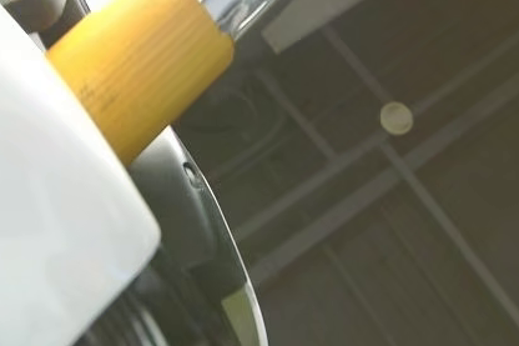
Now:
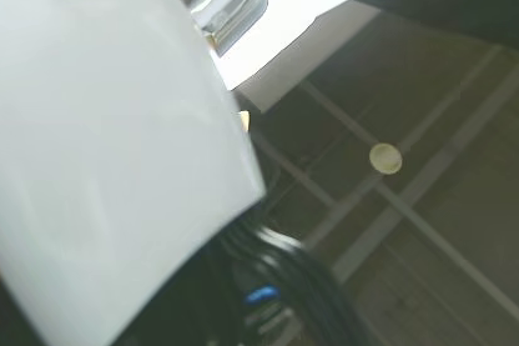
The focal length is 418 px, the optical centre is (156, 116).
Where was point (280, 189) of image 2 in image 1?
[282, 134]
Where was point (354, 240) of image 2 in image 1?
[348, 195]
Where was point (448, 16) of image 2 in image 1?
out of view
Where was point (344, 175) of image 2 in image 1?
[350, 129]
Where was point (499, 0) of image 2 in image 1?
out of view
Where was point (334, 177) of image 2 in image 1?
[339, 130]
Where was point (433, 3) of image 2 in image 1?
out of view
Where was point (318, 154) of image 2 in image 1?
[327, 104]
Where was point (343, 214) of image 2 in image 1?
[341, 168]
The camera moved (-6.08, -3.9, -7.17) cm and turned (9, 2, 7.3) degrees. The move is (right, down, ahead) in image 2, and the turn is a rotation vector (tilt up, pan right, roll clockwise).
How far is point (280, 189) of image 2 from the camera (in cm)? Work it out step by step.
Same point in image 1: (282, 134)
Lens distortion: small
Without the rotation = (282, 134) rotated by (-9, -2, -7.3) degrees = (274, 185)
Parallax in x = 274 - 280 = -6 px, too small to triangulate
Depth ~ 239.5 cm
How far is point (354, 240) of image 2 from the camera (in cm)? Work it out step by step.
Same point in image 1: (348, 195)
Lens distortion: small
Without the rotation = (348, 195) rotated by (-9, -2, -7.3) degrees = (350, 238)
Parallax in x = 350 - 354 = -4 px, too small to triangulate
Depth ~ 230.0 cm
